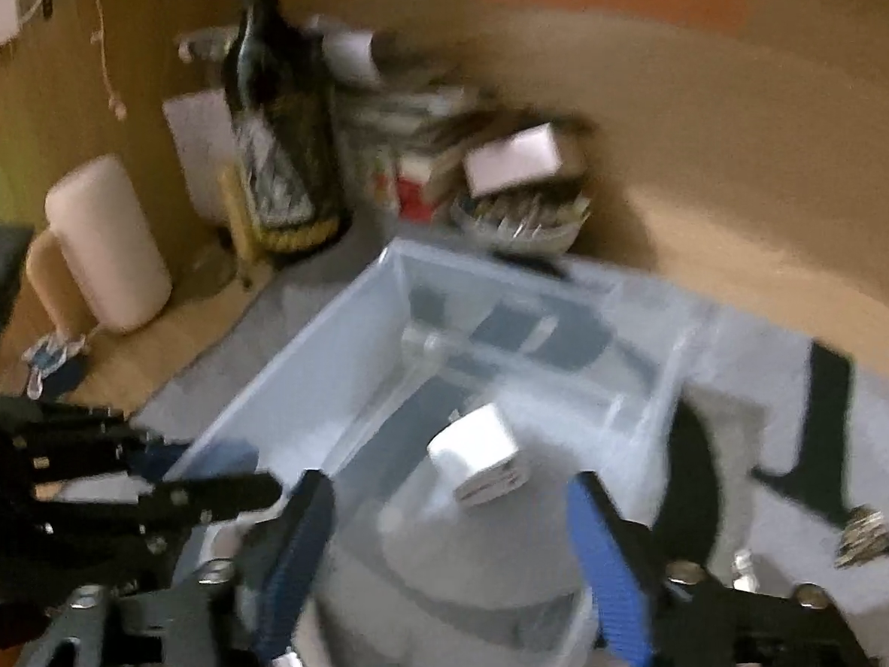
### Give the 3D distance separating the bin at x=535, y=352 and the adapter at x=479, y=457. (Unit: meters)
Roughly 0.078 m.

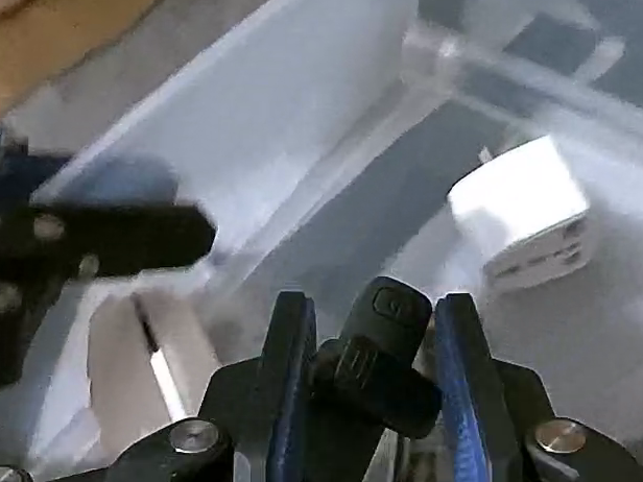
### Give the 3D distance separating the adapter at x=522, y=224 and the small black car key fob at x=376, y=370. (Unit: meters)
Roughly 0.080 m.

